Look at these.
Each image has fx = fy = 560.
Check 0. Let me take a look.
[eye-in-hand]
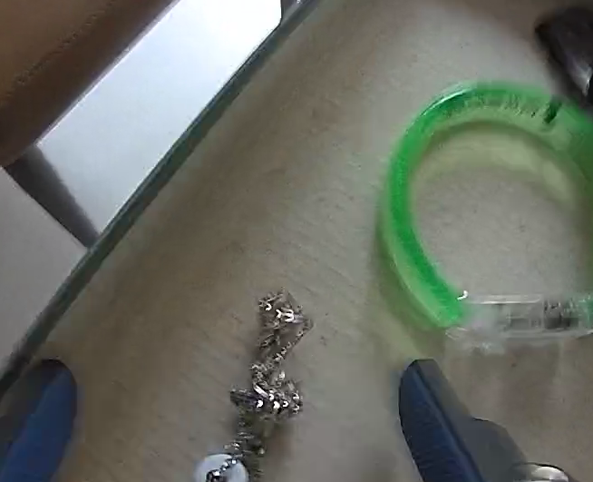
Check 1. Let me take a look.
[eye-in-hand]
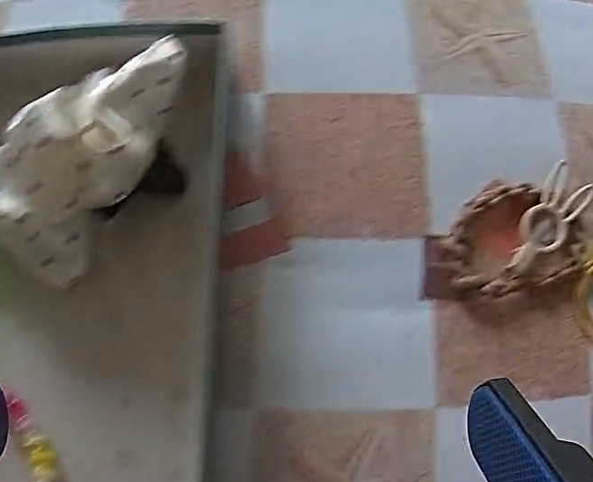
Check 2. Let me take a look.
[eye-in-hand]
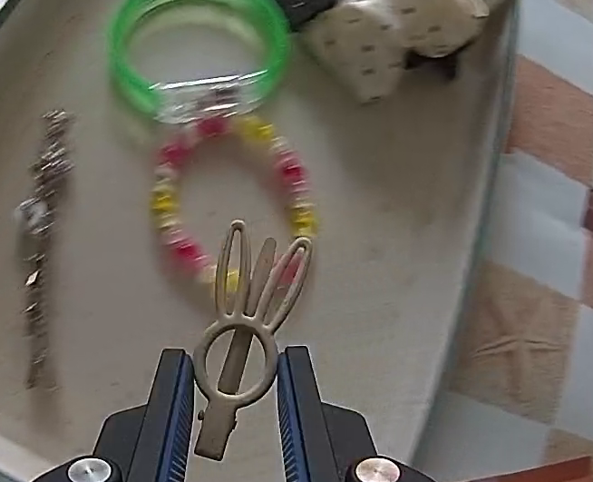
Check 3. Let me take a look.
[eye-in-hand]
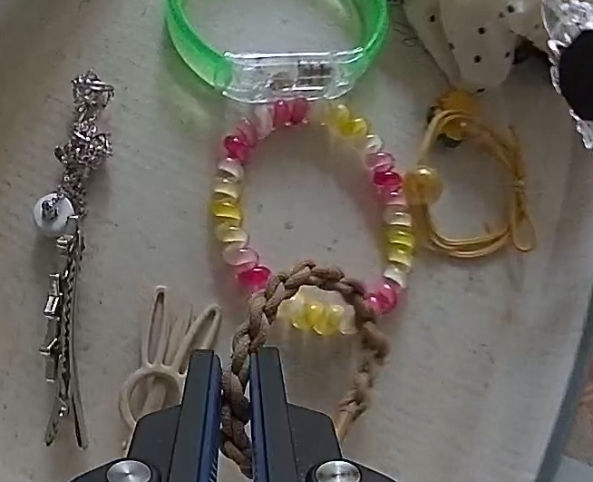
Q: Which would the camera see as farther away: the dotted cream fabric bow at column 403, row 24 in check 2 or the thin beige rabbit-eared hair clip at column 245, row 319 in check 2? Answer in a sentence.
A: The more distant is the dotted cream fabric bow.
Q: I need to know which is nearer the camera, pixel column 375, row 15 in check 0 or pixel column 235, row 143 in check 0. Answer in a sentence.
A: Pretty sure it's pixel column 235, row 143 in check 0.
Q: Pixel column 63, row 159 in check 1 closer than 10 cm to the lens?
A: nope
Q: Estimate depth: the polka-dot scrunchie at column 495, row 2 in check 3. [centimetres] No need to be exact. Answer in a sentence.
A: That's 17 cm.
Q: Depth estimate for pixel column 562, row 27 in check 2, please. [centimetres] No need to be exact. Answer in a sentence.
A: I'd say 31 cm.
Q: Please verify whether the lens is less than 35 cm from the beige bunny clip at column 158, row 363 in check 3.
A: yep
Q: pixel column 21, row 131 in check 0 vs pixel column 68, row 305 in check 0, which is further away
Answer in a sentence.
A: I'd go with pixel column 21, row 131 in check 0.
